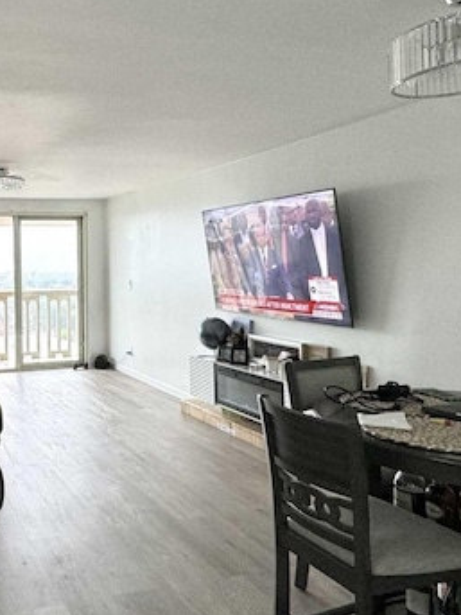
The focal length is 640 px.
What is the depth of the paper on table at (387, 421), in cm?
209.8
